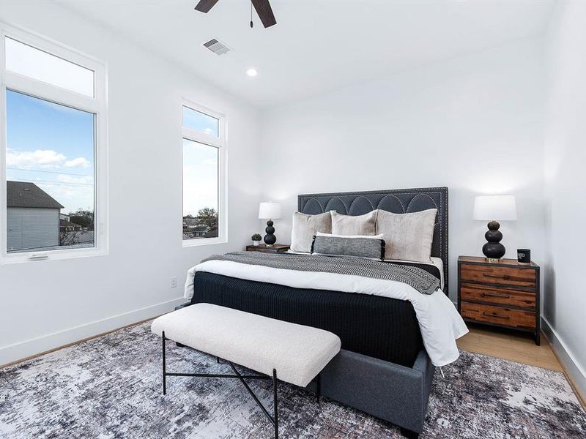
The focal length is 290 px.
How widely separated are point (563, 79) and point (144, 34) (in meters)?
3.85

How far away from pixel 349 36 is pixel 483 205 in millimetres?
2197

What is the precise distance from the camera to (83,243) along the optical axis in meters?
2.89

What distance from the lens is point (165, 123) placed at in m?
3.53

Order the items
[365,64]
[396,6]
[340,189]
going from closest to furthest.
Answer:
[396,6]
[365,64]
[340,189]

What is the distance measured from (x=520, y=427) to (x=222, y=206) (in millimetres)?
3874

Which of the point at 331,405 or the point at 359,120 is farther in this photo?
the point at 359,120

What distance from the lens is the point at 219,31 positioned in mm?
2968

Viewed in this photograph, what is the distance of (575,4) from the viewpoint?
206 cm

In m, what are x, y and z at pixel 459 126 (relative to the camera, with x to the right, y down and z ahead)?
(1.98, -1.11, 3.46)

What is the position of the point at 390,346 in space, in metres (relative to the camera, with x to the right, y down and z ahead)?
(0.54, 0.70, 1.62)

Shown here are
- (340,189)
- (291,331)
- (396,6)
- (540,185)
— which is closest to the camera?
(291,331)

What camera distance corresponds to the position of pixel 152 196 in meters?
3.39

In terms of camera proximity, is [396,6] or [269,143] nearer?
[396,6]

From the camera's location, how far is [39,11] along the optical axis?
2.51 m

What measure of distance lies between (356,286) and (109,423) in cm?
158

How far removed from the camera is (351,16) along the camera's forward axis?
107 inches

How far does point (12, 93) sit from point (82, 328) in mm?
2111

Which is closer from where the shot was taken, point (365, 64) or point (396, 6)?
point (396, 6)

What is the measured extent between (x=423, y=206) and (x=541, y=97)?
1582 millimetres

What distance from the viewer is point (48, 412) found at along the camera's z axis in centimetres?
174

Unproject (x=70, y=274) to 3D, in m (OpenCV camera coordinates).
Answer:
(-2.03, 0.50, 2.71)

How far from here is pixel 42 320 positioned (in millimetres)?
2528
